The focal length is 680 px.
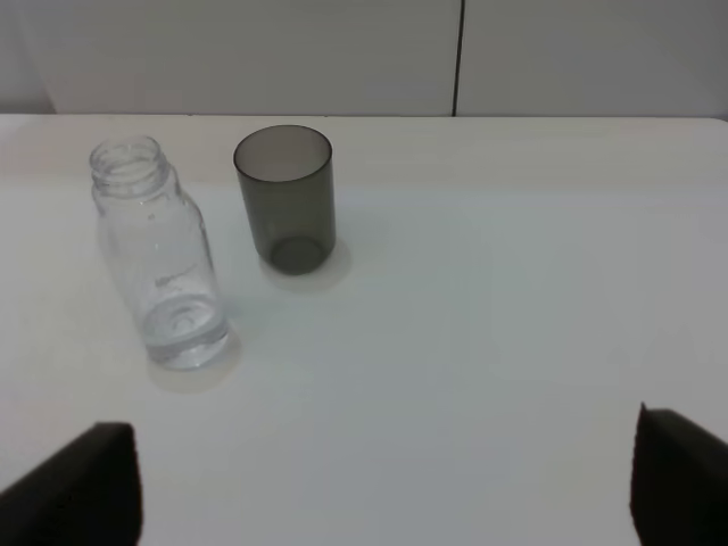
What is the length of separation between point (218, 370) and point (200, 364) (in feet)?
0.045

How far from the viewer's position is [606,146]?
647 millimetres

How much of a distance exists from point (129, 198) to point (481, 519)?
0.864ft

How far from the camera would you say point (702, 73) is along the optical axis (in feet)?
2.170

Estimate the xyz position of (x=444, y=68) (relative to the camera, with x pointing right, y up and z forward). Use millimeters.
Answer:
(81, 204, 673)

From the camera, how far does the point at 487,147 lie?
2.143 ft

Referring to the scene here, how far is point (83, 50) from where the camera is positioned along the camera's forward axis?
677 mm

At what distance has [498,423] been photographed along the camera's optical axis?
43.2cm

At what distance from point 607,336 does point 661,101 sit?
322mm

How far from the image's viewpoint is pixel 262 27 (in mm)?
653

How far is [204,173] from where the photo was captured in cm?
63.7

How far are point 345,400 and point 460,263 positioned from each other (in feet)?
0.511

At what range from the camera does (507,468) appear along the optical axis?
1.346 ft

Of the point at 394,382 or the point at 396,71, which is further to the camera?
the point at 396,71

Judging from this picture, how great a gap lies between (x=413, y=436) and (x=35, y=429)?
9.48 inches

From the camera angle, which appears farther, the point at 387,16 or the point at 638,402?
the point at 387,16

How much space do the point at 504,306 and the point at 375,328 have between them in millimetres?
96

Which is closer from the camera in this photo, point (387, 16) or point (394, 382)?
point (394, 382)

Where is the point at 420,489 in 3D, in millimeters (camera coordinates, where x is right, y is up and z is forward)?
(34, -124, 402)

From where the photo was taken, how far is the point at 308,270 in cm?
53.6

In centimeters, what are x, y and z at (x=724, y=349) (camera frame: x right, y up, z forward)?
(24.5, -4.9, 46.7)
